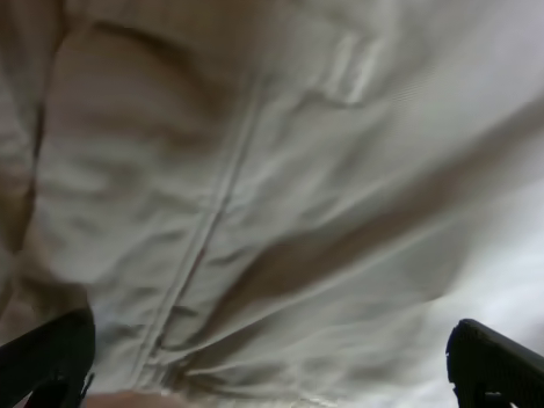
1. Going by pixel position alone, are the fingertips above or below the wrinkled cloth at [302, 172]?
In the picture, the fingertips are below the wrinkled cloth at [302, 172].
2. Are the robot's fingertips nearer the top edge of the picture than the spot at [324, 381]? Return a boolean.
True.
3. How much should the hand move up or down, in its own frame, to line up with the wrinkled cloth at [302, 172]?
You'd move 1.4 in up.
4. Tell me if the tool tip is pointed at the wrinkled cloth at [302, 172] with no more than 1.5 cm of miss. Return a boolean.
false
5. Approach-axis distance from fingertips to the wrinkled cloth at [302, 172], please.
About 0.8 in, forward only.
